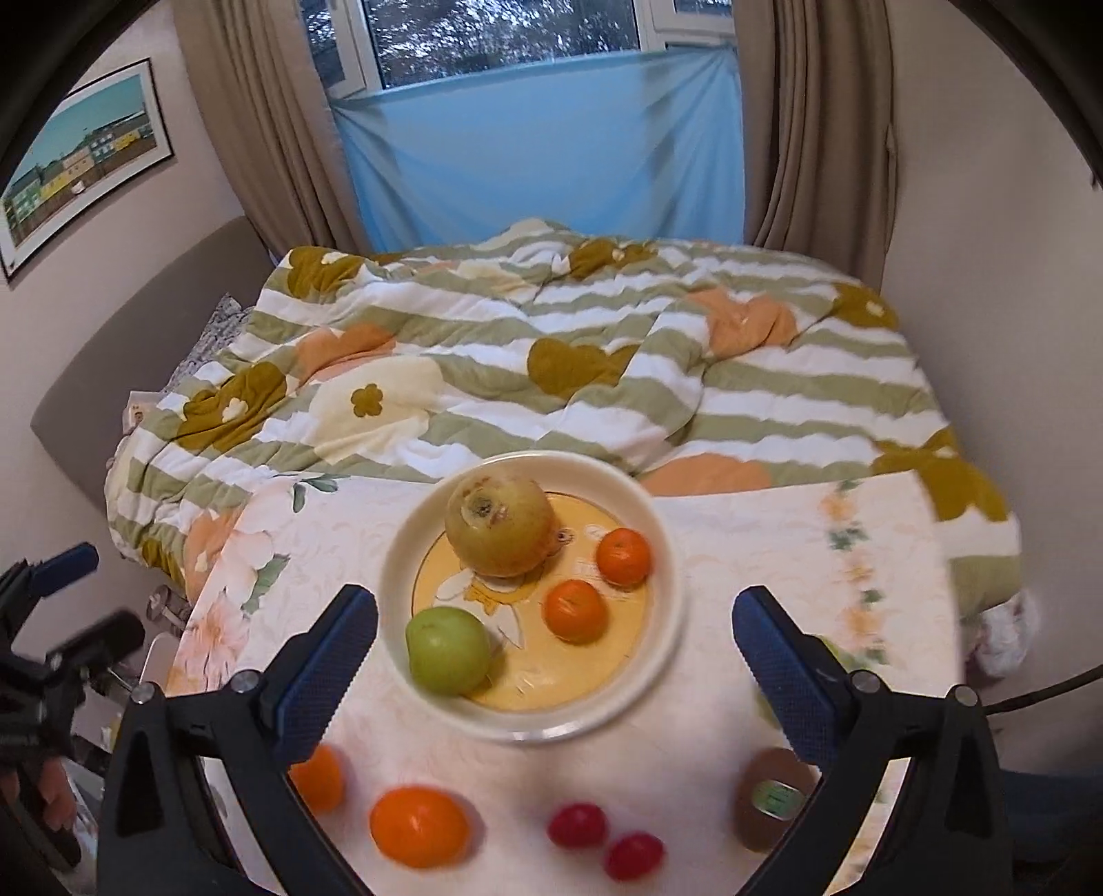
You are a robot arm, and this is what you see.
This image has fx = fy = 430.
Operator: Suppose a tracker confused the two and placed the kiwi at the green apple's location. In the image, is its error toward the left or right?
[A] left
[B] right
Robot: [A] left
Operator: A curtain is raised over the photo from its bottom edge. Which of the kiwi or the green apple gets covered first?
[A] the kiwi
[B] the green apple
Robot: [A] the kiwi
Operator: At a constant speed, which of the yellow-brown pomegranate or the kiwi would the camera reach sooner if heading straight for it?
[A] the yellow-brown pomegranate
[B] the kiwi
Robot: [B] the kiwi
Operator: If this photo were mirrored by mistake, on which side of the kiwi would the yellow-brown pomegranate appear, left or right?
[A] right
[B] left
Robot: [A] right
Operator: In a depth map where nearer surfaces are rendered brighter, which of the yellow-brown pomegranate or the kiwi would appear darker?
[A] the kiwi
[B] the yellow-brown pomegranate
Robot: [B] the yellow-brown pomegranate
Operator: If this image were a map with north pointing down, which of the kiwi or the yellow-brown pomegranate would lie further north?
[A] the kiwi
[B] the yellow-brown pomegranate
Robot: [A] the kiwi
